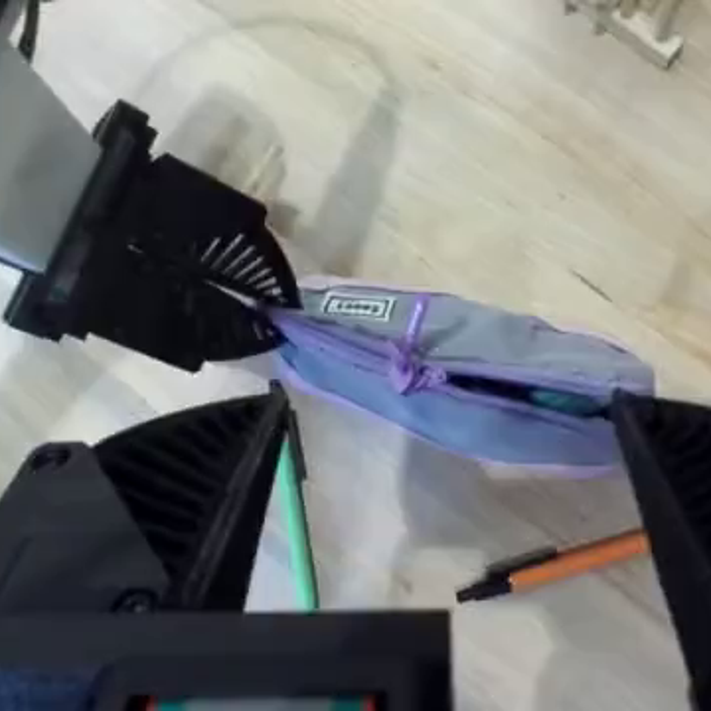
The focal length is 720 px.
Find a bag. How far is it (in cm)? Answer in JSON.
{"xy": [494, 384], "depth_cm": 35.2}
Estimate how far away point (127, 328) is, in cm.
31.0
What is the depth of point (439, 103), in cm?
45.7
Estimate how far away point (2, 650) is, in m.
0.100
